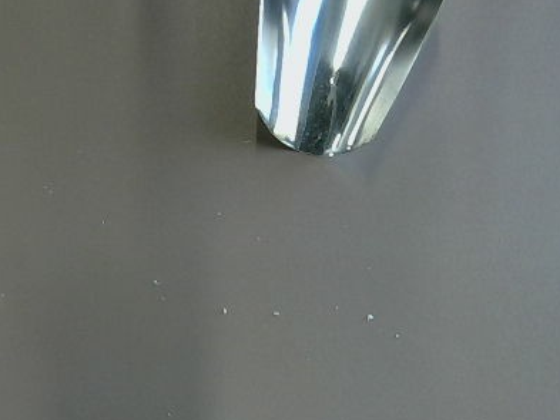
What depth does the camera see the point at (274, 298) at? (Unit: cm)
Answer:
It's 36.7 centimetres away.
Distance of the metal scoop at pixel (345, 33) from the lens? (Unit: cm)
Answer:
It's about 36.1 centimetres away.
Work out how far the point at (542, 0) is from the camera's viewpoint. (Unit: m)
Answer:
Its depth is about 0.386 metres.
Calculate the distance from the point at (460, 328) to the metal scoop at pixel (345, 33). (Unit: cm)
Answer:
About 17.1 centimetres apart.
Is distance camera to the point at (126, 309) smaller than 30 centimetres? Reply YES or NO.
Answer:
NO
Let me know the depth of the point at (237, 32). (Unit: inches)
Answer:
Roughly 15.1 inches.
